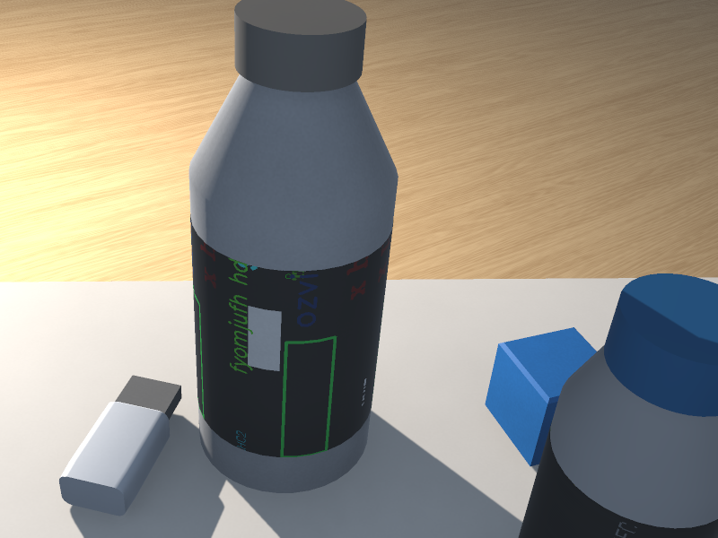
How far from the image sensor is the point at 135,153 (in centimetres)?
108.4

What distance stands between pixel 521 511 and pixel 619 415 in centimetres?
8.6

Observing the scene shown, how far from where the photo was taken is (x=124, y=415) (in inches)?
9.84

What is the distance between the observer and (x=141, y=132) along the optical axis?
3.726 feet

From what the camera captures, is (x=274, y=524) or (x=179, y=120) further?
(x=179, y=120)

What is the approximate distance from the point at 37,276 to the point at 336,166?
73.3 cm

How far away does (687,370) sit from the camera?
15.9cm

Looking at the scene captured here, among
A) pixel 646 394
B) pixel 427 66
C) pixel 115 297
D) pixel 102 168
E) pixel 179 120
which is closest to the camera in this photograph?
pixel 646 394

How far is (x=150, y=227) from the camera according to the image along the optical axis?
94.6 centimetres

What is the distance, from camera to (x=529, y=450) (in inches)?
10.22

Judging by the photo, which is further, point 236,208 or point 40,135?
point 40,135

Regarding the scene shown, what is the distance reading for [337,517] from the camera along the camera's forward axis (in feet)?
0.788

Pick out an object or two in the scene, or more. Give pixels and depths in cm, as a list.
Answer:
- plug [121,447]: 24.0 cm

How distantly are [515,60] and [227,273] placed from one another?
1.350m

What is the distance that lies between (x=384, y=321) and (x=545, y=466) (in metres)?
0.129

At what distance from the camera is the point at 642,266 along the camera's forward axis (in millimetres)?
958

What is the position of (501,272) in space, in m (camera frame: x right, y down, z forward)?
(0.155, 0.003, 0.927)

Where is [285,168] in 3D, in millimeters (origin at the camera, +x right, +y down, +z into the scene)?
(-17, -23, 192)
